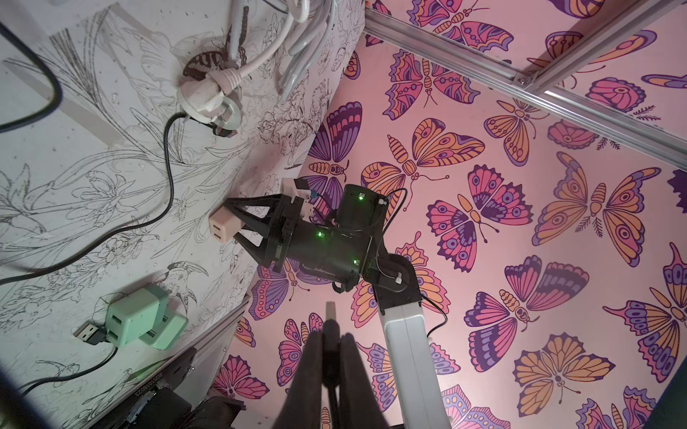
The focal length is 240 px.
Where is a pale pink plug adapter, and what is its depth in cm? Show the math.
Position in the image: (225, 224)
Edges: (212, 214), (233, 235)
Size in pixels = √((233 - 212)² + (235 - 214)²) = 30 px
Actual size ≈ 3.8 cm
Distance from the camera = focal length · actual size / size in pixels = 240 · 3.8 / 30 = 30.4 cm
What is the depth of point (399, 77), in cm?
59.7
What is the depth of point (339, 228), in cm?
33.5
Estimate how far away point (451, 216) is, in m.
0.586
